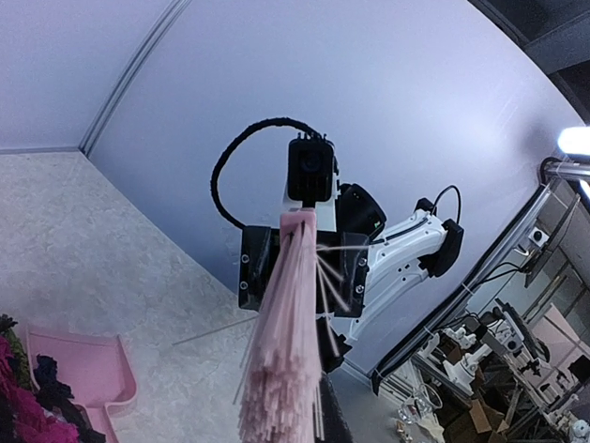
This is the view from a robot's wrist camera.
Q1. Which is farther away in this picture, pixel (x=82, y=201) or pixel (x=313, y=73)?
(a) pixel (x=82, y=201)
(b) pixel (x=313, y=73)
A1. b

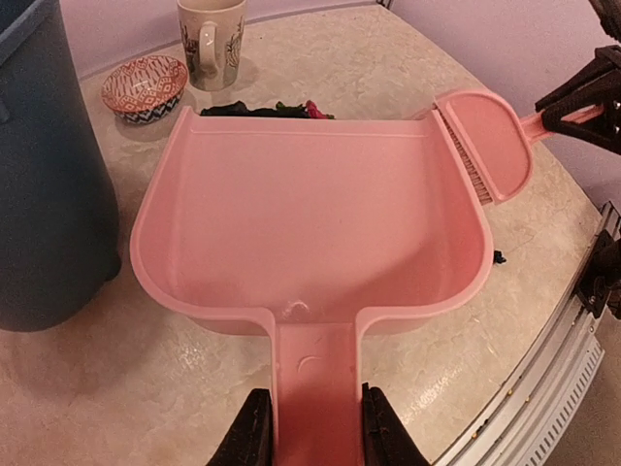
Q2. Which is farther away in this picture, pixel (x=387, y=125) or pixel (x=326, y=214)?
(a) pixel (x=326, y=214)
(b) pixel (x=387, y=125)
A2. b

